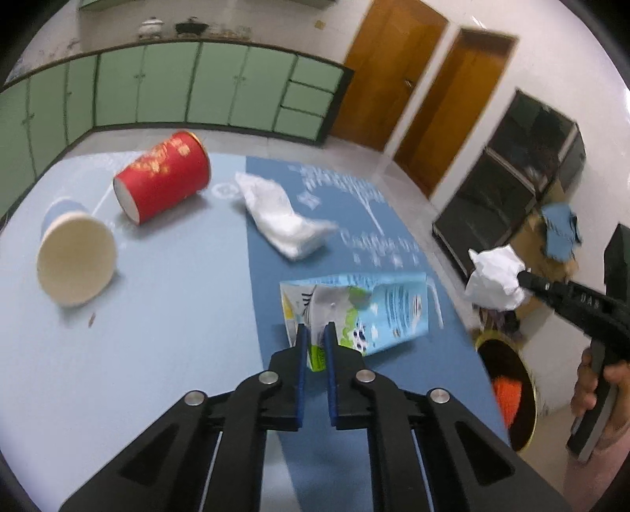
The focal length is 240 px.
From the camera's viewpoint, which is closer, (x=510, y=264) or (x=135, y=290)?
(x=135, y=290)

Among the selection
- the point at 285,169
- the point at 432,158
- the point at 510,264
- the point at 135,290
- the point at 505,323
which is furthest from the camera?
the point at 432,158

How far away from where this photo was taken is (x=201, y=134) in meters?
1.479

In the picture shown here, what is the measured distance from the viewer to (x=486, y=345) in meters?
0.332

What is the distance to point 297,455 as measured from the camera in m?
0.112

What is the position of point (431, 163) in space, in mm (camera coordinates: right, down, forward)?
(1231, -1104, 2166)

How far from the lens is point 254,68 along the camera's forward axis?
126.6 centimetres

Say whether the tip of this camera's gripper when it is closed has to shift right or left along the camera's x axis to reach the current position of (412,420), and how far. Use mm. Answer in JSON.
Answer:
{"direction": "right", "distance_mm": 30}

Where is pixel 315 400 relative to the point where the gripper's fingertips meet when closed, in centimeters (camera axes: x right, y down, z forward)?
(0.1, 5.2, 1.0)

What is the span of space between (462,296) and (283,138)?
1750 mm

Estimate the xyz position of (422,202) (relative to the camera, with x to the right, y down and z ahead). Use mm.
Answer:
(943, -574, 1926)

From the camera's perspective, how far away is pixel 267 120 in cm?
163.3

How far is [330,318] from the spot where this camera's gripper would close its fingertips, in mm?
11

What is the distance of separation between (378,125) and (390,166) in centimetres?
52.3

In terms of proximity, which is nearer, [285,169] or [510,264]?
[510,264]

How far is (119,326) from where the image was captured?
122mm

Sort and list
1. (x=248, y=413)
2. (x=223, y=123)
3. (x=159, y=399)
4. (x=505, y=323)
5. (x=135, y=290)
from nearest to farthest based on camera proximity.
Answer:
(x=248, y=413) → (x=159, y=399) → (x=135, y=290) → (x=505, y=323) → (x=223, y=123)

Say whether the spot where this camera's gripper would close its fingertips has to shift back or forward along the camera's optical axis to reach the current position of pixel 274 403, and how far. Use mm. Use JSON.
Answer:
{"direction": "back", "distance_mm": 65}

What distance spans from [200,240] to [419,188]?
7.908ft

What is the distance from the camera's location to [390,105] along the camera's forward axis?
2.119 metres

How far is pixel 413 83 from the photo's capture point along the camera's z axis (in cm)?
189.9

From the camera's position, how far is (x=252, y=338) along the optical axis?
15.7cm

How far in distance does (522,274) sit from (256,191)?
283 millimetres

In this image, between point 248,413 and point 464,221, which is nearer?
point 248,413

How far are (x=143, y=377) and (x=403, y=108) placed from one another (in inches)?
117.45

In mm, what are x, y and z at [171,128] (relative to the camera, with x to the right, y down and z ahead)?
(-1150, -1122, 1447)

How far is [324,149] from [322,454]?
7.170 feet
